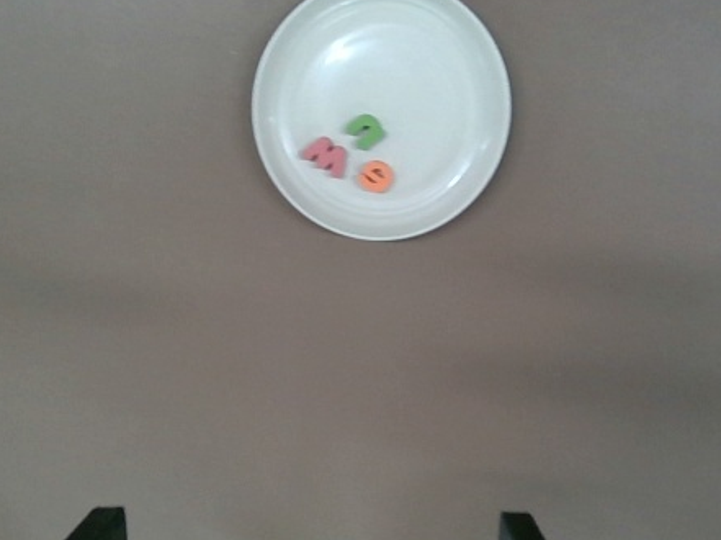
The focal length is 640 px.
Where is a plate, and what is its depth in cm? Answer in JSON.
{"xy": [308, 49], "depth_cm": 49.1}
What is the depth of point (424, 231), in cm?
51.6
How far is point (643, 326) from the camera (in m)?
0.55
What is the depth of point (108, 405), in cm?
61.4
